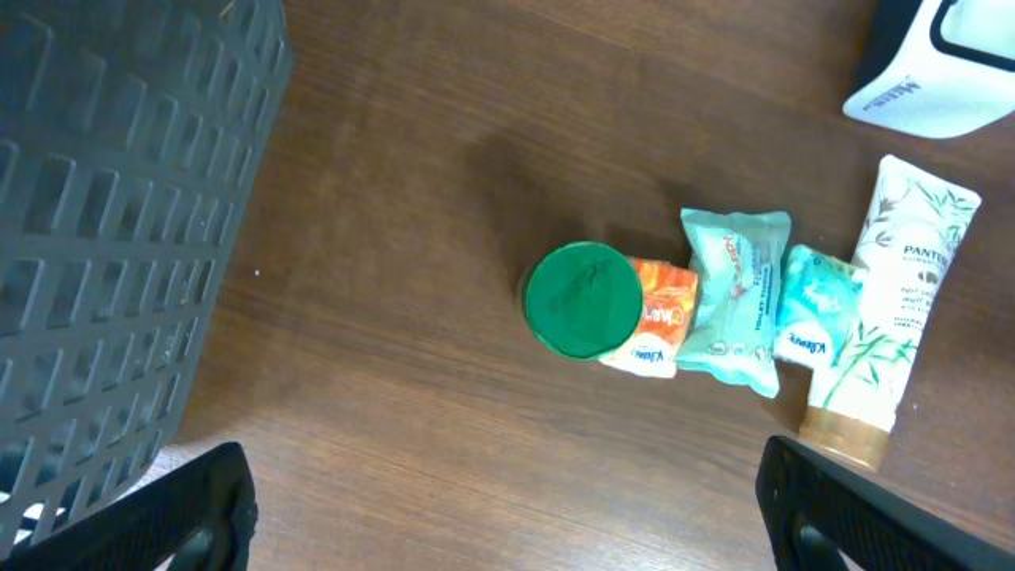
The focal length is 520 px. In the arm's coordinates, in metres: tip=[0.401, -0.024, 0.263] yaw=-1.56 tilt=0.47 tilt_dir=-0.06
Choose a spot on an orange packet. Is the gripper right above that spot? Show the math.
Orange packet: at (643, 357)
Where the gripper would land: (493, 338)
Offset right in the image ≈ 0.100 m
Offset up in the image ≈ -0.010 m
Image right, in the arm's axes = (cos(yaw), sin(yaw)) = (cos(-1.56), sin(-1.56)) = (0.011, -1.000)
Image up, in the arm's axes = (-sin(yaw), cos(yaw)) = (1.000, 0.011)
Move = offset right × image right + offset up × image up = 0.100 × (0.011, -1.000) + (-0.010) × (1.000, 0.011) = (-0.009, -0.100) m
Target = tip + move = (0.401, -0.024) + (-0.009, -0.100) = (0.392, -0.124) m
Length of the move = √((-0.009)² + (-0.100)²) = 0.100 m
Lined up (within 0.02 m)? 0.100 ≥ 0.02, so no
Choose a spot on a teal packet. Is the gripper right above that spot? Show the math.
Teal packet: at (738, 240)
Where the gripper would land: (493, 338)
Offset right in the image ≈ 0.160 m
Offset up in the image ≈ 0.068 m
Image right, in the arm's axes = (cos(yaw), sin(yaw)) = (cos(-1.56), sin(-1.56)) = (0.011, -1.000)
Image up, in the arm's axes = (-sin(yaw), cos(yaw)) = (1.000, 0.011)
Move = offset right × image right + offset up × image up = 0.160 × (0.011, -1.000) + 0.068 × (1.000, 0.011) = (0.070, -0.159) m
Target = tip + move = (0.401, -0.024) + (0.070, -0.159) = (0.471, -0.183) m
Length of the move = √(0.070² + (-0.159)²) = 0.174 m
Lined up (within 0.02 m)? 0.174 ≥ 0.02, so no
